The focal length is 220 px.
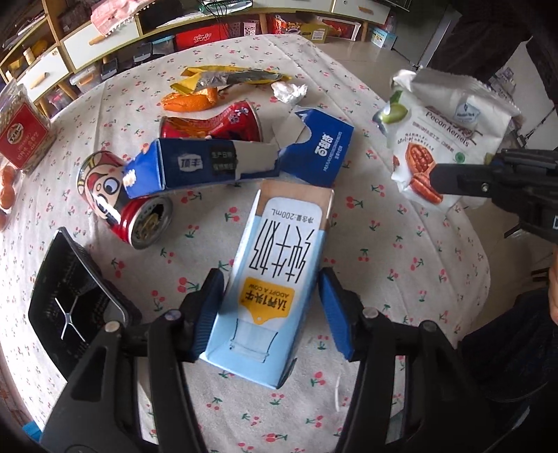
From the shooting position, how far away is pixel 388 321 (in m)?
0.067

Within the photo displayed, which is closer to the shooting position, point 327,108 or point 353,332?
point 353,332

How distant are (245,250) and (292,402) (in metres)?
0.127

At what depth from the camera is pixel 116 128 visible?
196 millimetres

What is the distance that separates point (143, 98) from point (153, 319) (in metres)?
0.265

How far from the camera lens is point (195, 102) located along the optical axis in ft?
0.649

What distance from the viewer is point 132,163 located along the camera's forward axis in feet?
0.326

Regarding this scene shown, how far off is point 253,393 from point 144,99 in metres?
0.338

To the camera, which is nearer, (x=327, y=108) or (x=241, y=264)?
(x=241, y=264)

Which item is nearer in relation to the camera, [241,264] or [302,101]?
[241,264]

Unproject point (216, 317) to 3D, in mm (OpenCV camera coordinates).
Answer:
(-27, 50, 98)

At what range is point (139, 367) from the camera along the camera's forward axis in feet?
0.373

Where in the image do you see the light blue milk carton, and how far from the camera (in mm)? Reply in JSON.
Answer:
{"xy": [276, 279], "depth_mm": 102}

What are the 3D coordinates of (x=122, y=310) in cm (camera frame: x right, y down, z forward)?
(-9.3, 5.7, 10.2)

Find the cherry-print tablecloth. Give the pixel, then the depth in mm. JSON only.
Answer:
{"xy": [401, 244], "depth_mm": 170}

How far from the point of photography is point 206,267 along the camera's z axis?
15.4 centimetres

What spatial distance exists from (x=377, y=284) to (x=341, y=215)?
2.63 inches

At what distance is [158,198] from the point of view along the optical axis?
0.439 ft

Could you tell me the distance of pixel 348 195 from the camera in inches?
7.22
